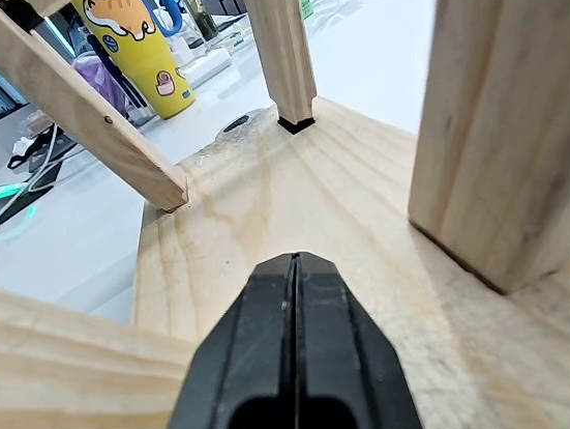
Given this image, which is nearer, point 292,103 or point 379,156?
point 379,156

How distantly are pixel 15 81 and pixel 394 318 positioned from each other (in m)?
0.192

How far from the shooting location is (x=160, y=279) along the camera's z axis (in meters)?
0.142

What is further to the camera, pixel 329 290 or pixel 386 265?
pixel 386 265

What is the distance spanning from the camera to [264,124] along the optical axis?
0.765 feet

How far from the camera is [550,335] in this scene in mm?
71

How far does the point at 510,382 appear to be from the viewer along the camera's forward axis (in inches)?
2.64

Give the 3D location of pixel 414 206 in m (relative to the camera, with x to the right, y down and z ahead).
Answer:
(0.043, -0.002, 0.104)

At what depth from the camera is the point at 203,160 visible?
231 millimetres

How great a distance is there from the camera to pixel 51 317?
7.3 cm

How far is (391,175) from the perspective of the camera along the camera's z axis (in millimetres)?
132

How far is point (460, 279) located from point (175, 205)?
0.524 feet

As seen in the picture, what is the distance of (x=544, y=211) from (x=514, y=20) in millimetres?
40

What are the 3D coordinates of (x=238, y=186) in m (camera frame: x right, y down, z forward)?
(-0.027, -0.016, 0.183)

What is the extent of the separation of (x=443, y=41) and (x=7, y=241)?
0.462m

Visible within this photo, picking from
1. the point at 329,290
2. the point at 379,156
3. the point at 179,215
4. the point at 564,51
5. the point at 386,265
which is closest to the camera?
the point at 564,51

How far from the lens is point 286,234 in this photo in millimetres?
133

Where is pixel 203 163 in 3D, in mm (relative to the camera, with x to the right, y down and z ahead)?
(-58, -36, 227)

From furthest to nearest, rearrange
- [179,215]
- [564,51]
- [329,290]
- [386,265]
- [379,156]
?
1. [179,215]
2. [379,156]
3. [386,265]
4. [329,290]
5. [564,51]

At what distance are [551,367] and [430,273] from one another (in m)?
0.035

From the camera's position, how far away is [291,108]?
19.5 cm

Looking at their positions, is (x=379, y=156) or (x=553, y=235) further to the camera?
(x=379, y=156)

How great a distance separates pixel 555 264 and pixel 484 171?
0.100 feet
